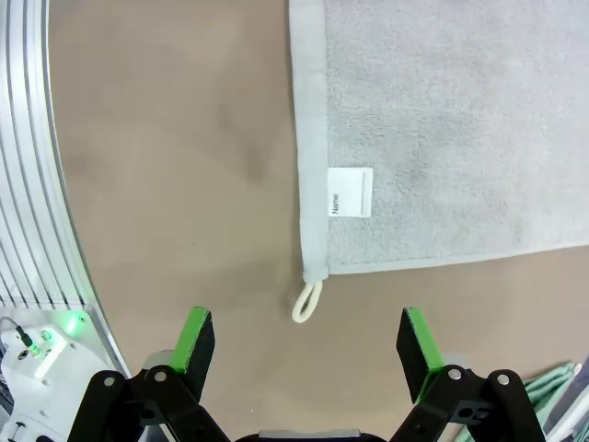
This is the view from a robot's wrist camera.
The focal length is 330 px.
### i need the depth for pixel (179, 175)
7.3in.

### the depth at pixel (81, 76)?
6.0in.

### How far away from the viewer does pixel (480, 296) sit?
9.6in.

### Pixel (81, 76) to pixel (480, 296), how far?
12.9in.

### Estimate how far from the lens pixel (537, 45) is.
6.3in.

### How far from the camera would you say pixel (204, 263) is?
8.3in.

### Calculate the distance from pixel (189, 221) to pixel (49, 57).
5.6in.

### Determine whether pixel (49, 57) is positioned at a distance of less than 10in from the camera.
Yes.

